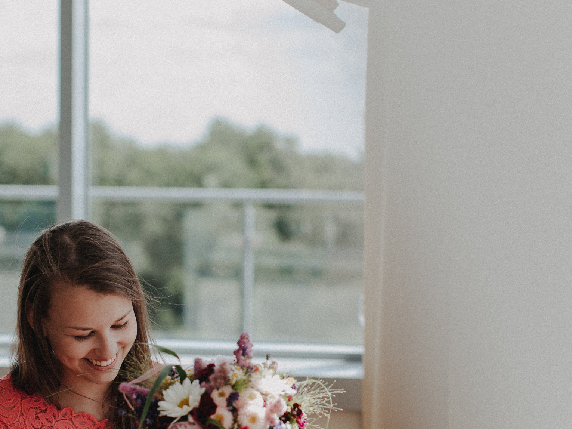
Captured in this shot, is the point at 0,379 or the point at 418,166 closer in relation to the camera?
the point at 0,379

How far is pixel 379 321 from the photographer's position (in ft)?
7.15

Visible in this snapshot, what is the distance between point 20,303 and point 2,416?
0.20 meters

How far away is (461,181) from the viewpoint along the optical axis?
2051 mm

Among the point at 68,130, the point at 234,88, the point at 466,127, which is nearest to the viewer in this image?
the point at 466,127

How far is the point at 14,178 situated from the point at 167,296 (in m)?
1.01

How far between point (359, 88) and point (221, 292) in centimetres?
101

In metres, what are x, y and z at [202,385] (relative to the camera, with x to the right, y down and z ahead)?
(-0.12, 0.25, 1.16)

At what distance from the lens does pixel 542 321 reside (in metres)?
1.80

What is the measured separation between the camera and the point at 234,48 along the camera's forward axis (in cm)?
298

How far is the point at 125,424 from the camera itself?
1.44m

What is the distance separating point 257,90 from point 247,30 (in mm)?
217

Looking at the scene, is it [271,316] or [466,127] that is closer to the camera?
[466,127]

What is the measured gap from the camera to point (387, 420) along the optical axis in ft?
7.14

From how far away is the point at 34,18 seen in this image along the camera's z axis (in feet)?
9.31

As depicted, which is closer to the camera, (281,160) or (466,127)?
(466,127)

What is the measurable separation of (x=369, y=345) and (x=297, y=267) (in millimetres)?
873

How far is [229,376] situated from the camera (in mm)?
1160

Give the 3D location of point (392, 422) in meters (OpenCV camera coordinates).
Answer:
(0.29, 0.57, 2.17)

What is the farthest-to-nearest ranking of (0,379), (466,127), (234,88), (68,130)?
(234,88), (68,130), (466,127), (0,379)

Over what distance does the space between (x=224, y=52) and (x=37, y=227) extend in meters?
0.93

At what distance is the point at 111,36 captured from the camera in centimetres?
290

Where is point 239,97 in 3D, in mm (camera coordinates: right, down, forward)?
(-174, -435, 3017)
